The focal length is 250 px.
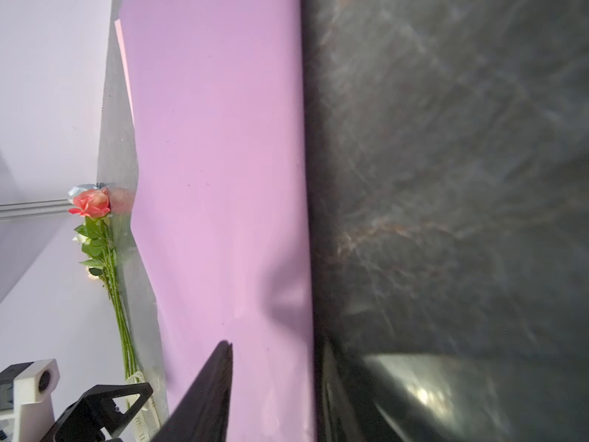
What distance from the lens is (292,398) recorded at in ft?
0.35

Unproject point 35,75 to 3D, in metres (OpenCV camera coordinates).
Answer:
(-0.390, -0.204, 0.336)

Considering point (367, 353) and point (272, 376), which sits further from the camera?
point (272, 376)

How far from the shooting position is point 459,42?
0.186ft

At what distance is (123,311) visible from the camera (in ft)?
1.90

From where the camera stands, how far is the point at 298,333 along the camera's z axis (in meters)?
0.10

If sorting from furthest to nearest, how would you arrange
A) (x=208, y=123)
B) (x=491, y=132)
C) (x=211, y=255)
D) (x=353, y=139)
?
(x=211, y=255), (x=208, y=123), (x=353, y=139), (x=491, y=132)

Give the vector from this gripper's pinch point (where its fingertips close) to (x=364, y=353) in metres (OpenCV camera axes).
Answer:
(0.032, -0.005, -0.007)

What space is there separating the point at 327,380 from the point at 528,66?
86 millimetres

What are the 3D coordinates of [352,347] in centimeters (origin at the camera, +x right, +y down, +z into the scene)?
(2.0, 4.2, 9.2)

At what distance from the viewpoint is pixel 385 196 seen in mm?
75

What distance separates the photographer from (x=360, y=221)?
0.08m

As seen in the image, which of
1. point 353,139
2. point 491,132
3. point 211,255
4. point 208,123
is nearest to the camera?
point 491,132

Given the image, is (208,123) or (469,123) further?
(208,123)

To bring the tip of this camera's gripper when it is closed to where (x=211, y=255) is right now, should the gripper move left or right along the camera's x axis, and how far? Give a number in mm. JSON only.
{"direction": "left", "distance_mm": 37}

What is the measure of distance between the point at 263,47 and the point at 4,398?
0.38 m

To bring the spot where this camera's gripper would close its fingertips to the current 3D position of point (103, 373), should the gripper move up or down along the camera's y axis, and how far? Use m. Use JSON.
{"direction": "down", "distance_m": 0.376}

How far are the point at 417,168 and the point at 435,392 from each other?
5.8 cm

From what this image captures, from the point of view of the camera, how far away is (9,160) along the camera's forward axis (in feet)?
1.58

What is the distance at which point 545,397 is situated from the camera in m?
0.06

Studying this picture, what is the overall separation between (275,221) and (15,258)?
972 millimetres

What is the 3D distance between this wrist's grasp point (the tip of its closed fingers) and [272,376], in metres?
0.03

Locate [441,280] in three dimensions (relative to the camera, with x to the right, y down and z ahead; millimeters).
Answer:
(37, 14, 68)

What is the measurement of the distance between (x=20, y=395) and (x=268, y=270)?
32.5 cm

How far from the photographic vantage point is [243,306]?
123 millimetres

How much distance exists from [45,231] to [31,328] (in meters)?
0.26

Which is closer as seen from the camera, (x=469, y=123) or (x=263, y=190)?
(x=469, y=123)
